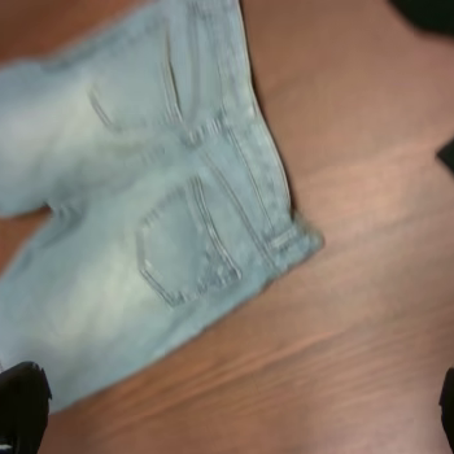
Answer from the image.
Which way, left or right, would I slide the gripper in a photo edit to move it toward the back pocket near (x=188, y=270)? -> Left
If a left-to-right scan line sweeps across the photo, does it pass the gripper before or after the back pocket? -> After
